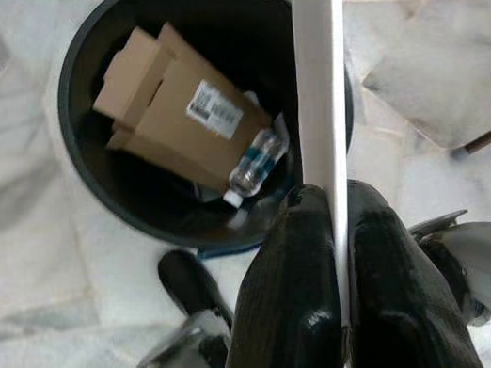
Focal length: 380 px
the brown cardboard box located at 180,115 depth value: 48.3 centimetres
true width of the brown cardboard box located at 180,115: 15.2 centimetres
